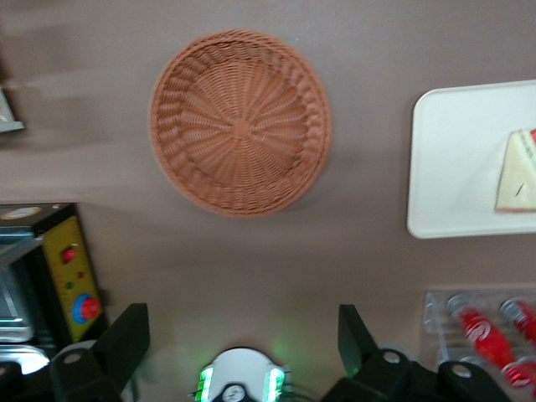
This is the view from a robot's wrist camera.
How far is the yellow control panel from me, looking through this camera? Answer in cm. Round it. approximately 62 centimetres
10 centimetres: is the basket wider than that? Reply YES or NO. YES
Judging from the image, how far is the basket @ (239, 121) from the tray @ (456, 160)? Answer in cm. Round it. approximately 38 centimetres
